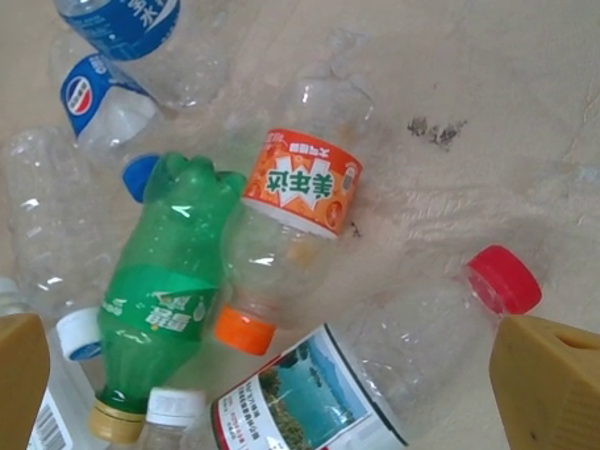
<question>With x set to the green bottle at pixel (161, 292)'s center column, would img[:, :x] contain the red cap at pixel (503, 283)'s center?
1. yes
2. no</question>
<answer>2.</answer>
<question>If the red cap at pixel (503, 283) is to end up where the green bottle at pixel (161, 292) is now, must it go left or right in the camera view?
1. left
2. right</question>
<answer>1.</answer>
